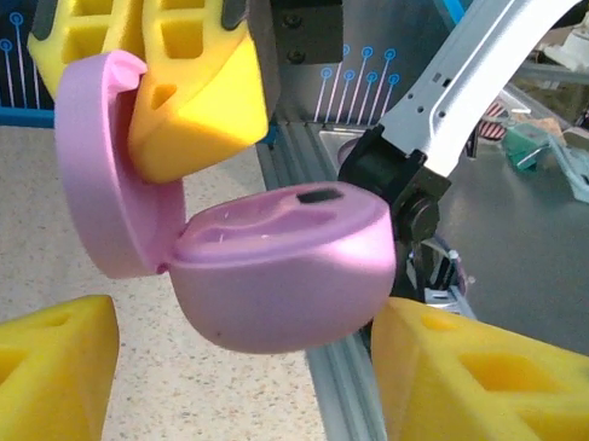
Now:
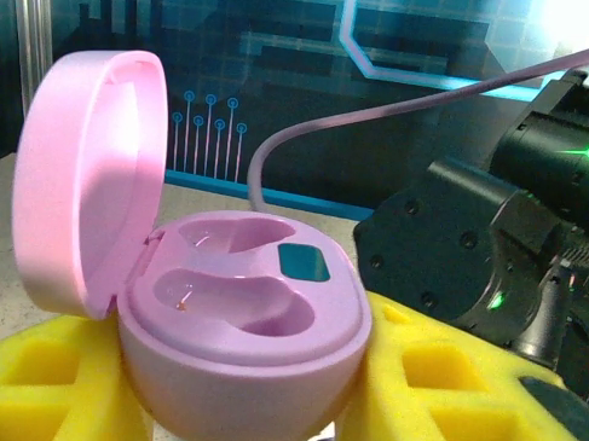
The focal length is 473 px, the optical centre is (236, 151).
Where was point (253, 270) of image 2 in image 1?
moved
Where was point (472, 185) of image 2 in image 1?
moved
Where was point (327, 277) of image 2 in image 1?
on the gripper
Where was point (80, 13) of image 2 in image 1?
out of view
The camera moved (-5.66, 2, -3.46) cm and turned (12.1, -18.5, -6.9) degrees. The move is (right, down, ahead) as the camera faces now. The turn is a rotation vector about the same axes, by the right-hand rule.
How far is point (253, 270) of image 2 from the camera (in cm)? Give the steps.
In image 1: it moved, so can't triangulate
Depth ≈ 7.8 cm
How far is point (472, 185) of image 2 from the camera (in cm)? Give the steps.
In image 1: it moved, so can't triangulate
Depth ≈ 18.0 cm
